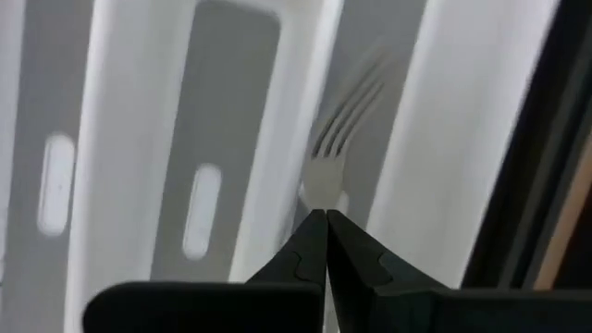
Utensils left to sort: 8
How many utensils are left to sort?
8 utensils
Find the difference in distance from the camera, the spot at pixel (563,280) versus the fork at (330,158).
35 millimetres.
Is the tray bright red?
No, it's white and grey.
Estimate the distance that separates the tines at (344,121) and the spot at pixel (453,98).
46 millimetres.
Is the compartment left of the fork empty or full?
It looks empty.
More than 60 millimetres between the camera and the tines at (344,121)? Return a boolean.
True
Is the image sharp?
No, it's rather blurry.
